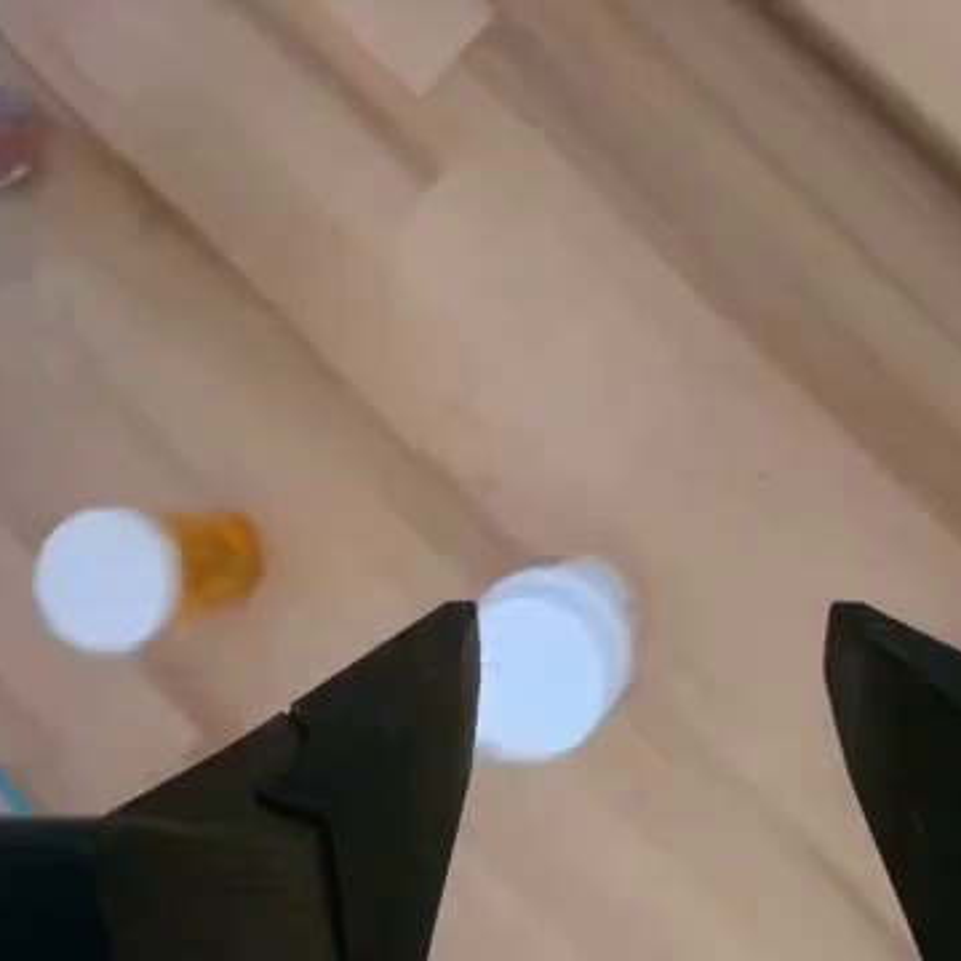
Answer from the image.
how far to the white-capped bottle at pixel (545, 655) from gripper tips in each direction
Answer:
That's 1.9 centimetres to the left, 6.2 centimetres down and 9.7 centimetres forward.
